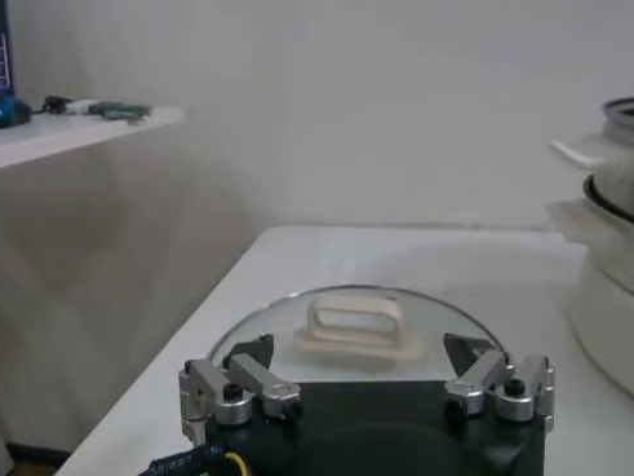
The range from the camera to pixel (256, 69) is 665 millimeters.
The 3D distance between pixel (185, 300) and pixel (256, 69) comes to 468 millimeters.
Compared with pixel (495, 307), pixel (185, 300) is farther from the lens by 398 millimeters.
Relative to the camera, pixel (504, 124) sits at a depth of 612 millimeters.
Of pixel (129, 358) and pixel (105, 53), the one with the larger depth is pixel (129, 358).
